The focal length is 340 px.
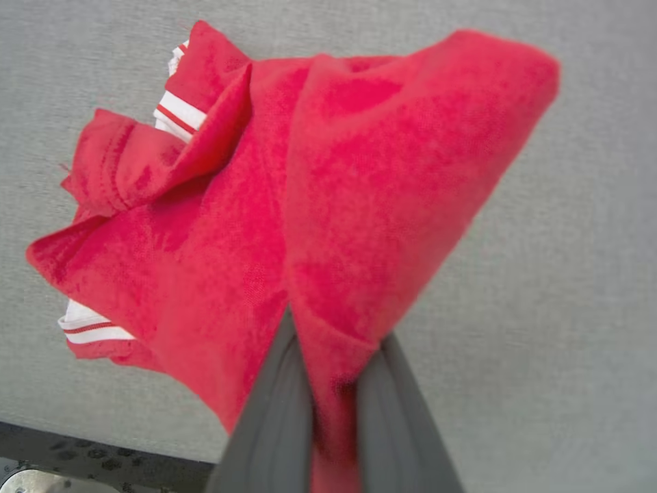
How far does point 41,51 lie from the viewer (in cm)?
20.2

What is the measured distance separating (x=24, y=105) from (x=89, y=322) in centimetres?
14.5

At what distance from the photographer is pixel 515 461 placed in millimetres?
199

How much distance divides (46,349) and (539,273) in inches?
12.06

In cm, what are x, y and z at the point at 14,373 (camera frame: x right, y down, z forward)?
(-19.4, 7.9, 19.9)

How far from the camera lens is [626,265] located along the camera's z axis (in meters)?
0.207

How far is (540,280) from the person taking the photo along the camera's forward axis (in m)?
0.205

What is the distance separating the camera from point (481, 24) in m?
0.218

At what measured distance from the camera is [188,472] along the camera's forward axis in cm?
19.8

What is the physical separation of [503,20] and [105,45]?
26.1 centimetres

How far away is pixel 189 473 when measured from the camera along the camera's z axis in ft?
0.652

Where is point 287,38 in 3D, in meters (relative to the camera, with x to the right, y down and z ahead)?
(-0.026, -0.132, 0.208)

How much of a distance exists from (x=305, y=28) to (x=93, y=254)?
0.594 ft

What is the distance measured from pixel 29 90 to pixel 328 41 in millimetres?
190

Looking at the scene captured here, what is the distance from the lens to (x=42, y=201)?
0.642 ft

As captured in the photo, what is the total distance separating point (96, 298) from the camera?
156 mm

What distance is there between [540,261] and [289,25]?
21.7 centimetres

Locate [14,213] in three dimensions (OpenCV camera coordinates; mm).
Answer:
(-191, -20, 196)
